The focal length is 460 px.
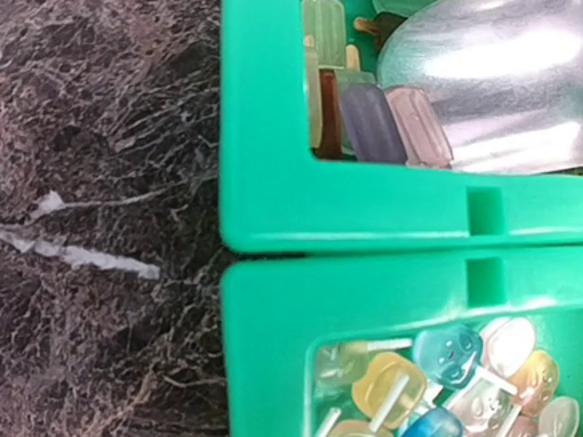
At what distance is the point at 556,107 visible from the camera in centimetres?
11.6

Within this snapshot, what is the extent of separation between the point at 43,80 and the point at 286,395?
0.132 meters

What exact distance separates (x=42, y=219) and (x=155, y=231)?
38 mm

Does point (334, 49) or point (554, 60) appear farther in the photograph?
point (334, 49)

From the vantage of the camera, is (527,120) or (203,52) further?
(203,52)

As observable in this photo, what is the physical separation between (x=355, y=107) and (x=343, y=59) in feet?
0.069

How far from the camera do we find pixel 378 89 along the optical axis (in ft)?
0.415

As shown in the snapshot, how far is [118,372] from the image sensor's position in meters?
0.133

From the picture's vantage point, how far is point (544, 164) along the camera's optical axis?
4.79 inches

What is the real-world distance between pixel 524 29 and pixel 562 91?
0.068 ft

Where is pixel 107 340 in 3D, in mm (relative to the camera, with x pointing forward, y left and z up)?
(133, 58, -38)

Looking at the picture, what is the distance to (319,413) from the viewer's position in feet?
0.394

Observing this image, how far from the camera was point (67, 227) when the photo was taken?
13.2cm

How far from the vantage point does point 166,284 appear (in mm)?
138

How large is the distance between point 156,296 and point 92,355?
2.9 centimetres

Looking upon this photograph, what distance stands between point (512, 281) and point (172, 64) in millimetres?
122

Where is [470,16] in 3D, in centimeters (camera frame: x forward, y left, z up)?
(11.9, -5.2, 5.9)

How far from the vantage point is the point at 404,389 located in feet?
0.412

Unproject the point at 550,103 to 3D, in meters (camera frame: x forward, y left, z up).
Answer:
(0.116, -0.075, 0.034)

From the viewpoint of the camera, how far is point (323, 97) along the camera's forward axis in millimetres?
131

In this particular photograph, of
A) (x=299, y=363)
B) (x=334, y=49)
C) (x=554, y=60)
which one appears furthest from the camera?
(x=334, y=49)

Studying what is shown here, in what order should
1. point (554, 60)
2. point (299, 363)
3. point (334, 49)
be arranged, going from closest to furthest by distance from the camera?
point (299, 363) < point (554, 60) < point (334, 49)

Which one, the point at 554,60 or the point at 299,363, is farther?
the point at 554,60
